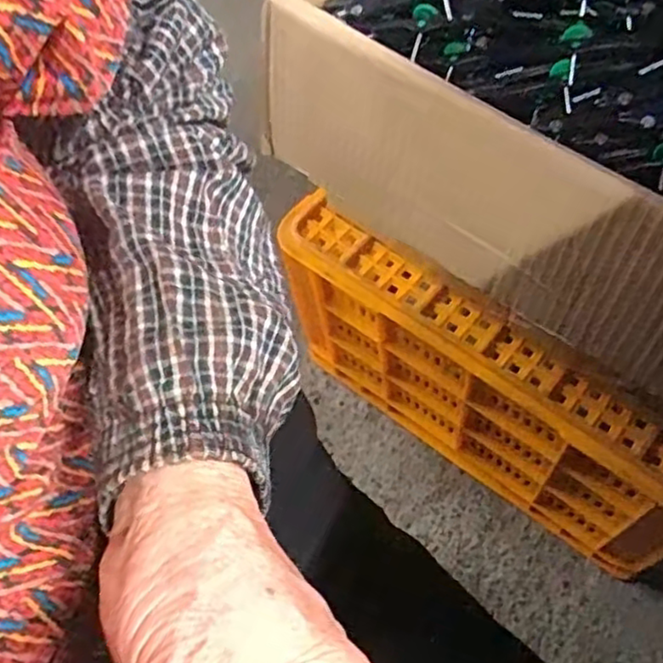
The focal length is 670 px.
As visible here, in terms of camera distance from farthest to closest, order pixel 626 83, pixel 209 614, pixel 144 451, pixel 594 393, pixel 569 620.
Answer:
pixel 569 620 > pixel 594 393 > pixel 626 83 > pixel 144 451 > pixel 209 614

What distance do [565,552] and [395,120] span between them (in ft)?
1.770

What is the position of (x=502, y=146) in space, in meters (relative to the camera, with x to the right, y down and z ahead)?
(0.097, -0.102, 0.373)

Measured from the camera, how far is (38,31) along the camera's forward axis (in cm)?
20.1

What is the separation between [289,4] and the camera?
1.486 feet

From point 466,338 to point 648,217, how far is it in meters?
0.259

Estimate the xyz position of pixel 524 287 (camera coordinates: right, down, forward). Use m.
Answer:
(0.125, -0.028, 0.423)

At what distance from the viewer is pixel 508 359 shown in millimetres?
576

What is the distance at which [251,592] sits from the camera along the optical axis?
0.576 ft

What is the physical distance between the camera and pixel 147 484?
0.642ft

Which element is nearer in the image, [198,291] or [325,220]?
[198,291]

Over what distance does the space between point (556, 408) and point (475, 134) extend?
25.9cm

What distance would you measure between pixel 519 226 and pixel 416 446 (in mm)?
456

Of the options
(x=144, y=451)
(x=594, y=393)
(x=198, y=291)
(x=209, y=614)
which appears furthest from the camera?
(x=594, y=393)

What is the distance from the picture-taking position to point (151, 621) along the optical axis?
16.8 cm

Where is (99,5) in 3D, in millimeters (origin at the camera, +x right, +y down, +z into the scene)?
(-77, -109, 239)

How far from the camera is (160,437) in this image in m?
0.204

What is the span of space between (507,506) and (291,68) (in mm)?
528

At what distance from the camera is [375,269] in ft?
2.047

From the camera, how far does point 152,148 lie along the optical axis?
0.889 feet

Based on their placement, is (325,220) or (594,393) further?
(325,220)

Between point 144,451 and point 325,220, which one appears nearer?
point 144,451

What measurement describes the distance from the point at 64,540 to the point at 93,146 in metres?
0.148
